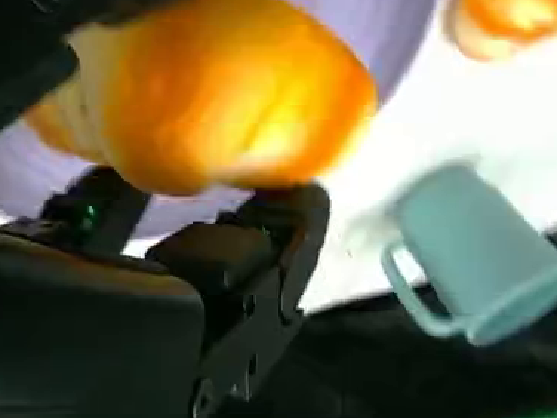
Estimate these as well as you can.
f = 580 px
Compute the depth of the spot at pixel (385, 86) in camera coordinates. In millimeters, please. 261 mm
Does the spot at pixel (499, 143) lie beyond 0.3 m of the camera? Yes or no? yes
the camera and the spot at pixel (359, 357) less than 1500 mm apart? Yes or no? yes
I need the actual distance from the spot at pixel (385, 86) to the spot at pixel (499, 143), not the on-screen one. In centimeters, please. 17.1 cm
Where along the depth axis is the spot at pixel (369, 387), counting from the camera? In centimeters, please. 78.1 cm
